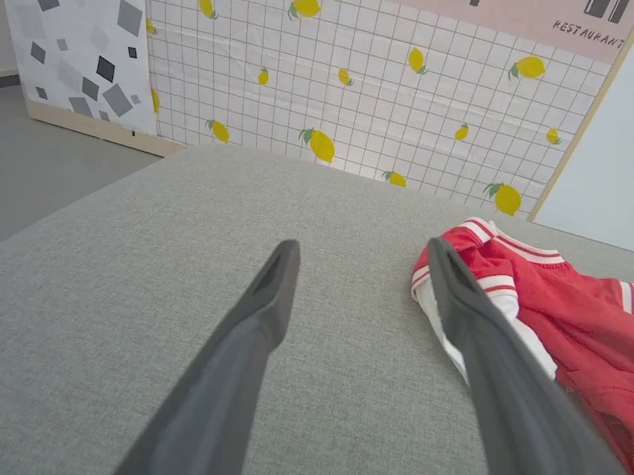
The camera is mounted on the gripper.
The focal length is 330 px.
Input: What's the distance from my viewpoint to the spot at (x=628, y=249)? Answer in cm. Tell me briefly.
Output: The depth of the spot at (x=628, y=249) is 105.1 cm.
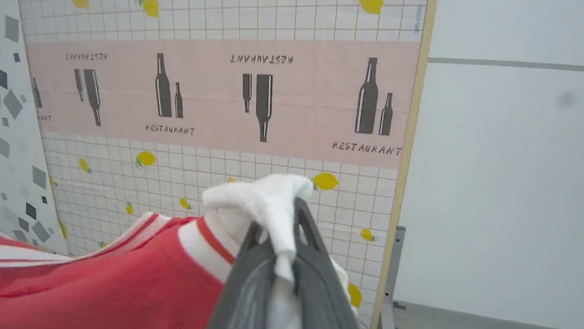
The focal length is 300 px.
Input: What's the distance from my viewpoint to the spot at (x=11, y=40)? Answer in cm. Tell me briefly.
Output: The depth of the spot at (x=11, y=40) is 96.6 cm.
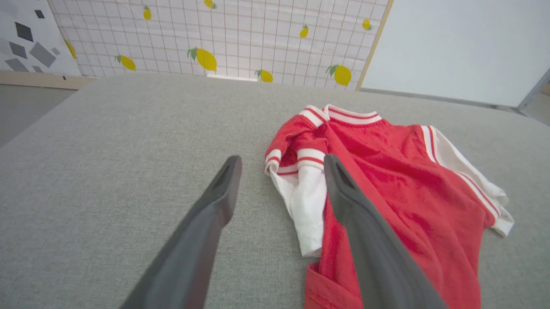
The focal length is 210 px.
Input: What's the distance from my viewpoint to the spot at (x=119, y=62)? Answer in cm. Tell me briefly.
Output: The depth of the spot at (x=119, y=62) is 87.1 cm.
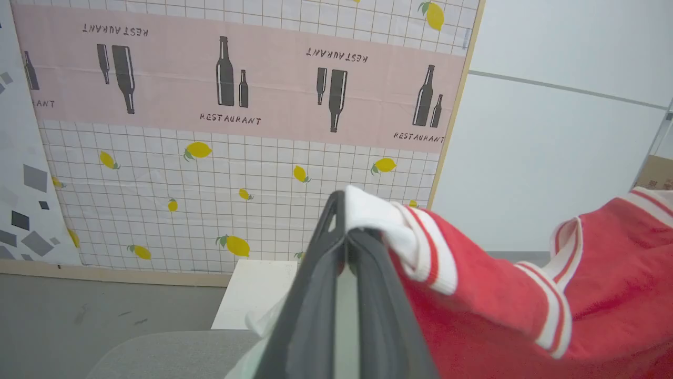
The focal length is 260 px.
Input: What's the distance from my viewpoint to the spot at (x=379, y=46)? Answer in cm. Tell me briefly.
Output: The depth of the spot at (x=379, y=46) is 71.5 cm.
